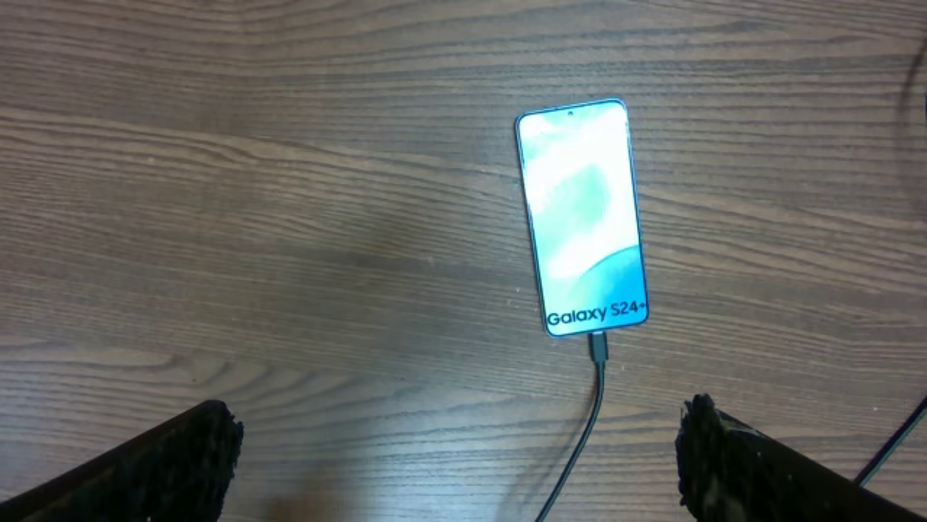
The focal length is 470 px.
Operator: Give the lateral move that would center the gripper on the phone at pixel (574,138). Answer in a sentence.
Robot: The left/right displacement of the phone at pixel (574,138) relative to the tool tip is 0.074 meters right.
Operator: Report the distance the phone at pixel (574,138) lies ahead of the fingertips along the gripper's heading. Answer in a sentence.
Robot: Moving straight along its axis, the tool tip reaches the level of the phone at pixel (574,138) after 0.253 meters.
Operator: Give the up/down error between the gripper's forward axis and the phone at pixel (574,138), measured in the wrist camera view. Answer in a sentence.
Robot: In the gripper's frame, the phone at pixel (574,138) sits relative to its pointing line, up or down, at 0.007 meters up.
